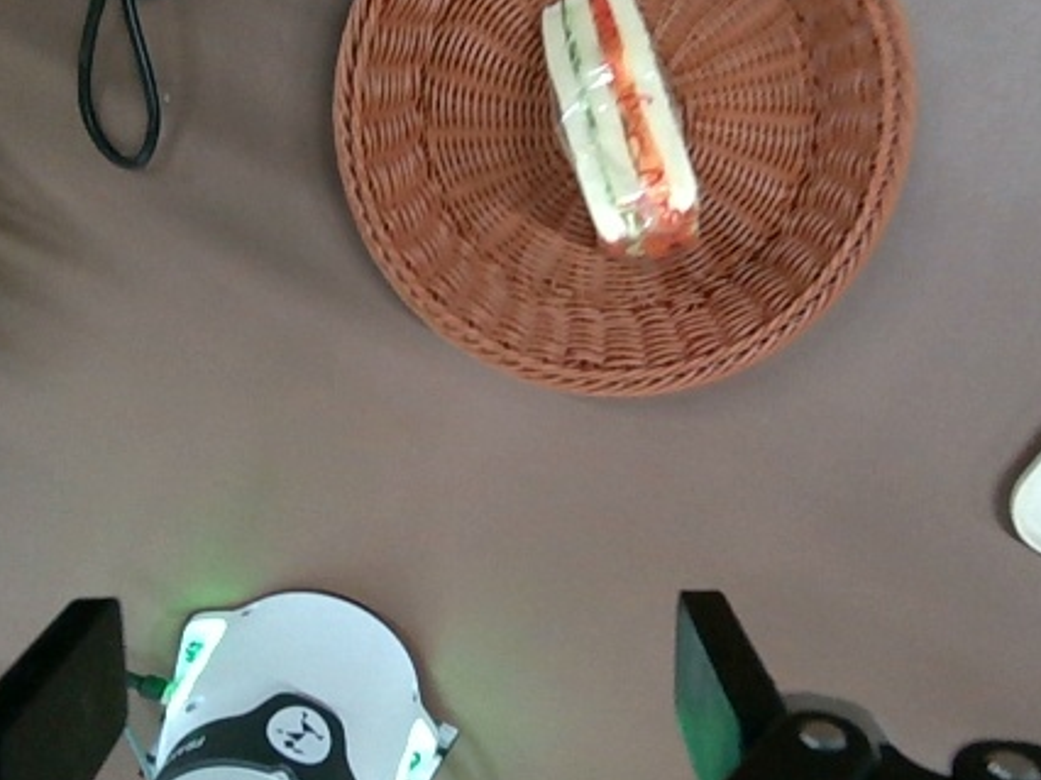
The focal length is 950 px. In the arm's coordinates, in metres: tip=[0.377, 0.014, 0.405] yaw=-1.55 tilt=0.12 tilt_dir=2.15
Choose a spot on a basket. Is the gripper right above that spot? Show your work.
Basket: pixel (448, 182)
Spot straight below the gripper: (566, 228)
Gap right in the image ≈ -0.066 m
Gap up in the image ≈ 0.026 m
Image right, in the arm's axes = (cos(yaw), sin(yaw)) = (cos(-1.55), sin(-1.55)) = (0.021, -1.000)
Image up, in the arm's axes = (-sin(yaw), cos(yaw)) = (1.000, 0.021)
Move = gap right × image right + gap up × image up = -0.066 × (0.021, -1.000) + 0.026 × (1.000, 0.021) = (0.025, 0.067) m
Goal = tip + move = (0.377, 0.014) + (0.025, 0.067) = (0.402, 0.081) m
Distance to move = √(0.025² + 0.067²) = 0.072 m
Lined up (within 0.02 m)? 0.072 ≥ 0.02, so no
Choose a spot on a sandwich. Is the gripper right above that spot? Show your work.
Sandwich: pixel (617, 121)
Spot straight below the gripper: (566, 228)
Gap right in the image ≈ 0.028 m
Gap up in the image ≈ 0.064 m
Image right, in the arm's axes = (cos(yaw), sin(yaw)) = (cos(-1.55), sin(-1.55)) = (0.021, -1.000)
Image up, in the arm's axes = (-sin(yaw), cos(yaw)) = (1.000, 0.021)
Move = gap right × image right + gap up × image up = 0.028 × (0.021, -1.000) + 0.064 × (1.000, 0.021) = (0.065, -0.027) m
Goal = tip + move = (0.377, 0.014) + (0.065, -0.027) = (0.442, -0.013) m
Distance to move = √(0.065² + (-0.027)²) = 0.070 m
Lined up (within 0.02 m)? 0.070 ≥ 0.02, so no
